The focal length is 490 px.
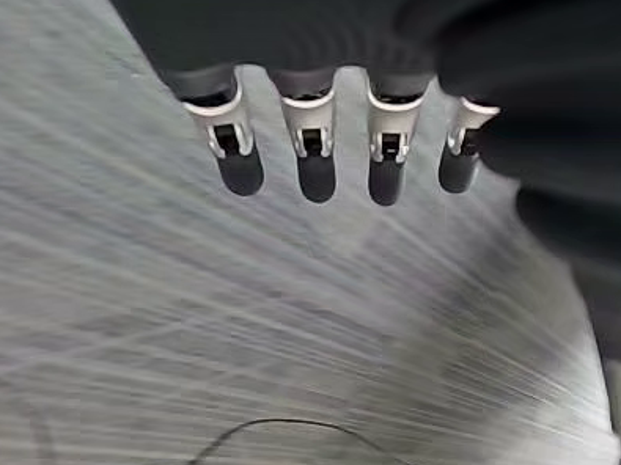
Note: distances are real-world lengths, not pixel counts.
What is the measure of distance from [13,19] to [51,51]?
35mm

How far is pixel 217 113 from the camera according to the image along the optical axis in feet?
0.50

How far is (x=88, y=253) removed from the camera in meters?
0.61

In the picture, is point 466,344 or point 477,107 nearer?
point 477,107

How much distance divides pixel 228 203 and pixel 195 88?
1.763ft

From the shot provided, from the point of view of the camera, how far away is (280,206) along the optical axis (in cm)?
68.8

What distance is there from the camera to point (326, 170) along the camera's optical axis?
190mm

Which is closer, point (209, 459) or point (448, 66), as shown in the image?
point (448, 66)

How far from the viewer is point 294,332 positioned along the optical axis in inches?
31.29

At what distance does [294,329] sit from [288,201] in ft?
0.73

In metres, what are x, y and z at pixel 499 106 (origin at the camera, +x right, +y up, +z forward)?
(0.029, 0.020, 0.073)

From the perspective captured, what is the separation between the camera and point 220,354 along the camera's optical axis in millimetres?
749

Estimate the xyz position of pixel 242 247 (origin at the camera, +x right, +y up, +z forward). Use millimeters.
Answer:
(-91, -20, 691)

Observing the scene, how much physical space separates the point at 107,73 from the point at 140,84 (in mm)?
30

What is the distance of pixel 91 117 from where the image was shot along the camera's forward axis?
55.0 centimetres

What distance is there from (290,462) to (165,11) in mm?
963

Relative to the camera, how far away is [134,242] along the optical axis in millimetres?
625

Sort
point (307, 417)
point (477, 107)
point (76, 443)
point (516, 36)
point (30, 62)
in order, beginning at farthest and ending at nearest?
point (307, 417) > point (76, 443) > point (30, 62) > point (477, 107) > point (516, 36)

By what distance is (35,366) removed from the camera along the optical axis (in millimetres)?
640

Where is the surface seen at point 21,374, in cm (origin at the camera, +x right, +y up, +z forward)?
(-33.5, -16.9, 63.5)

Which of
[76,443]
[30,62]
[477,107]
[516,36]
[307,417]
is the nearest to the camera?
[516,36]

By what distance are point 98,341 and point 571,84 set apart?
68.9 centimetres

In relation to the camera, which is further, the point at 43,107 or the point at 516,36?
the point at 43,107
